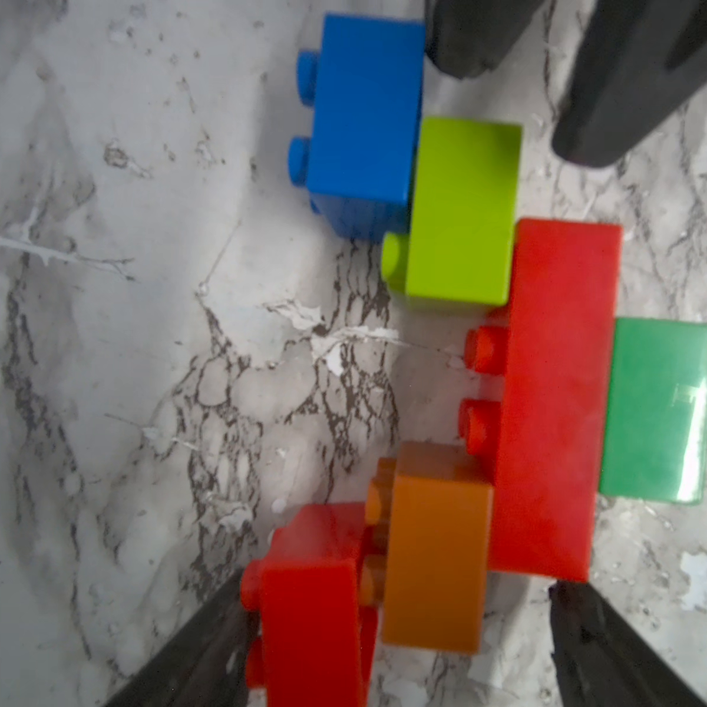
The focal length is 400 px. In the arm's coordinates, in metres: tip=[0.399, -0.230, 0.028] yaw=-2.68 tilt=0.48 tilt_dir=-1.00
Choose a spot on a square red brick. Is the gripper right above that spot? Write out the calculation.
Square red brick: pixel (315, 611)
Spot straight below the gripper: (402, 585)
Offset right in the image ≈ -0.015 m
Offset up in the image ≈ 0.006 m (measured in the arm's xy plane; from this camera angle, the point appears below the landing spot)
Image right, in the arm's axes = (cos(yaw), sin(yaw)) = (cos(-2.68), sin(-2.68)) = (-0.895, -0.445)
Image up, in the arm's axes = (-sin(yaw), cos(yaw)) = (0.445, -0.895)
Move = offset right · image right + offset up · image up = -0.015 · (-0.895, -0.445) + 0.006 · (0.445, -0.895) = (0.016, 0.001) m
Target = tip + move = (0.399, -0.230) + (0.016, 0.001) = (0.415, -0.229) m
Distance to move = √(0.016² + 0.001²) = 0.016 m
Lined up (within 0.02 m)? 0.016 < 0.02, so yes
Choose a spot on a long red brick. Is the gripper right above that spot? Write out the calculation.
Long red brick: pixel (554, 392)
Spot straight below the gripper: (402, 585)
Offset right in the image ≈ 0.031 m
Offset up in the image ≈ 0.044 m
Image right, in the arm's axes = (cos(yaw), sin(yaw)) = (cos(-2.68), sin(-2.68)) = (-0.895, -0.445)
Image up, in the arm's axes = (-sin(yaw), cos(yaw)) = (0.445, -0.895)
Move = offset right · image right + offset up · image up = 0.031 · (-0.895, -0.445) + 0.044 · (0.445, -0.895) = (-0.008, -0.053) m
Target = tip + move = (0.399, -0.230) + (-0.008, -0.053) = (0.391, -0.283) m
Distance to move = √((-0.008)² + (-0.053)²) = 0.054 m
Lined up (within 0.02 m)? 0.054 ≥ 0.02, so no
